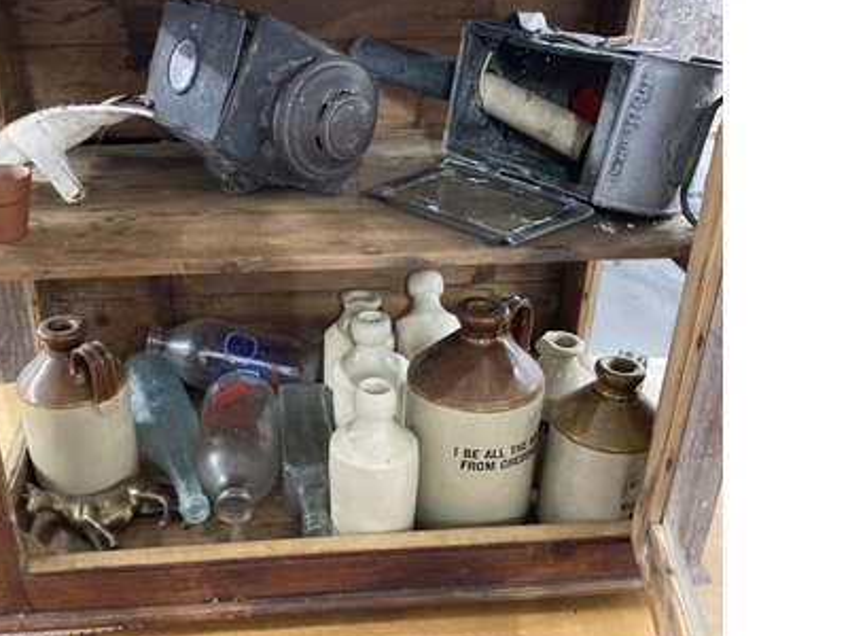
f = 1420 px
Compute the depth of the blue glass bottle near (168, 429) in camera coordinates. (Unit: feet)
~5.4 ft
I'd like to know the distance between point (179, 378) and the blue glass bottle near (168, 429). (Unit: feet)
~0.3 ft
Less than 2 ft between the lens and the metal box near (577, 94)? True or false?
false
Camera distance of point (217, 461) in feet?
~5.2 ft
Tell me how far into the scene the white cylindrical roller sits, measured from the camera. (Unit: feet)
~4.8 ft
How much distance separates the camera from point (179, 378) in feet?
~5.7 ft
Is point (380, 437) nearer than 2.7 ft to the camera or not? True or false?
false
